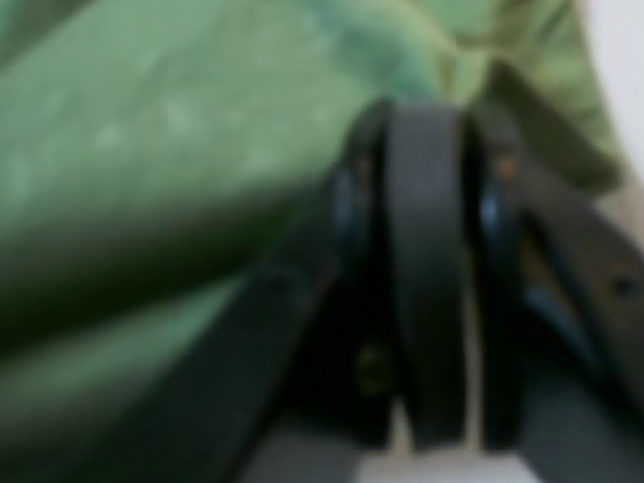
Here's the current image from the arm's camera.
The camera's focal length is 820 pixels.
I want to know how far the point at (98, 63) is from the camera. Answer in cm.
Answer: roughly 18 centimetres
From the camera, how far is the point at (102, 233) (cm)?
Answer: roughly 17 centimetres
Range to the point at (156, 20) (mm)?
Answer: roughly 183 millimetres
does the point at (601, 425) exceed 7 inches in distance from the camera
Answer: no
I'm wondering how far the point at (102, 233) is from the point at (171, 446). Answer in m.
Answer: roughly 0.11 metres
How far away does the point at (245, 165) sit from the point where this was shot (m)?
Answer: roughly 0.17 metres
